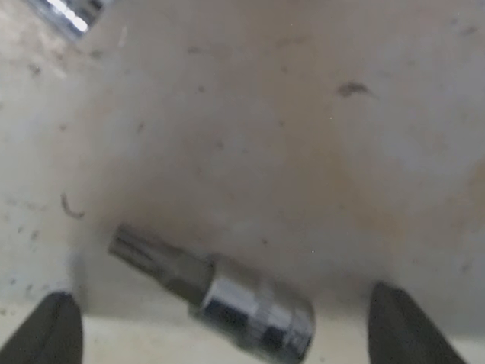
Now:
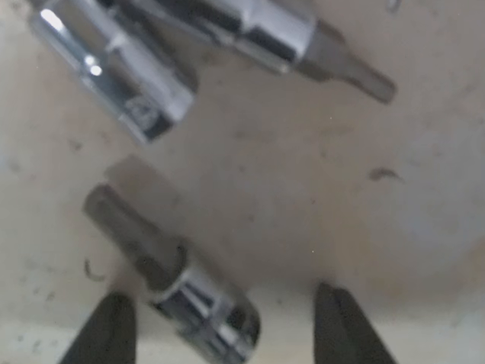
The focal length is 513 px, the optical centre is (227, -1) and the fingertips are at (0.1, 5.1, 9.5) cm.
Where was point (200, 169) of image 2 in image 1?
[159, 90]
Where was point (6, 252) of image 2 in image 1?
out of view
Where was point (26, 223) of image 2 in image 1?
[1, 155]
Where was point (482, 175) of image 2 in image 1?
[466, 86]
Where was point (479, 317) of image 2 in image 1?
out of view
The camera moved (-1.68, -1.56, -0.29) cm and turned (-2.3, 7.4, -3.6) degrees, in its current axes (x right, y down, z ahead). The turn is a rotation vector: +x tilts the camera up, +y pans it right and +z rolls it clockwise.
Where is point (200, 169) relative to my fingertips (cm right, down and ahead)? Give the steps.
Same point in image 1: (159, 90)
Lens distortion: small
Without the rotation = (159, 90) rotated by (2.3, -7.4, 3.6) degrees = (86, 64)
Disparity in x = 86 - 200 = -114 px
Pixels from centre = 86 - 227 = -141 px
Depth = (focal length × move right - pixels from centre × move ahead) / disparity = (513 × (-1.68) - (-141) × (-0.29)) / (-114) = (-861.84 - 40.89) / (-114) = -902.73 / (-114) = 7.9 cm
Right of the camera ≈ -0.4 cm
Down from the camera ≈ 2.4 cm
Offset = (right, down, depth) - fingertips = (-0.4, 2.4, 7.9) - (0.1, 5.1, 9.5) = (-0.5, -2.7, -1.6) cm
Would the fingertips close on that exact spot? no
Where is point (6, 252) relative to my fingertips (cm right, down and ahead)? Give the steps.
Same point in image 1: out of view, so can't triangulate
Estimated depth ≈ 8.4 cm
Right of the camera ≈ -3.6 cm
Down from the camera ≈ 3.9 cm
Offset = (right, down, depth) - fingertips = (-3.6, 3.9, 8.4) - (0.1, 5.1, 9.5) = (-3.7, -1.2, -1.1) cm
Would the fingertips close on that exact spot? maybe
